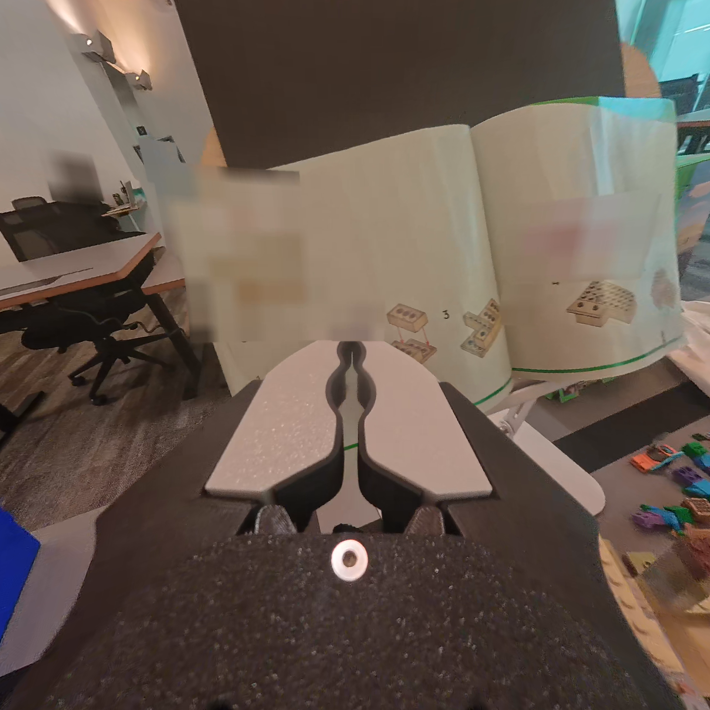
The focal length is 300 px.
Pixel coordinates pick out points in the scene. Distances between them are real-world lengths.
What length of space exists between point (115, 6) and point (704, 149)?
7202mm

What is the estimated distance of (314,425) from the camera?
79mm

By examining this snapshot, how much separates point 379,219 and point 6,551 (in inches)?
19.89

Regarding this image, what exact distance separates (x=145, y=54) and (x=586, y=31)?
700.7 centimetres

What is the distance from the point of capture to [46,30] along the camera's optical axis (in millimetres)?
2669

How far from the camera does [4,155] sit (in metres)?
2.920

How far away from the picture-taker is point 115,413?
5.495 ft

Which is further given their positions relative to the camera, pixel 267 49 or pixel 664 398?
pixel 664 398

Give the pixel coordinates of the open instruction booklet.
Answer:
(403,238)

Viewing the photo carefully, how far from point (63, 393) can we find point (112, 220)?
2.066m

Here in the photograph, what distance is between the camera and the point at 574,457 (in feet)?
1.151

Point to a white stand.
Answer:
(553, 469)

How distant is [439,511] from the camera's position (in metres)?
0.060

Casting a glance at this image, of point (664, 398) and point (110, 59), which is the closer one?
point (664, 398)

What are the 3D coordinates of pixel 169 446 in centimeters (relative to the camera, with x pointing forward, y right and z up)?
(141.6, -88.0, -43.3)

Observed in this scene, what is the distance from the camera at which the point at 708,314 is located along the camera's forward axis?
0.429 metres

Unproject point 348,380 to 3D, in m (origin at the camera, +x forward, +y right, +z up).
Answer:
(0.183, -0.004, -0.016)

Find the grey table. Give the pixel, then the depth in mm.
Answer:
(592, 407), 403 mm

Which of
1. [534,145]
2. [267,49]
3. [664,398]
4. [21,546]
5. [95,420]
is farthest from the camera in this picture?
[95,420]

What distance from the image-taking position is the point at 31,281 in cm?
124.4
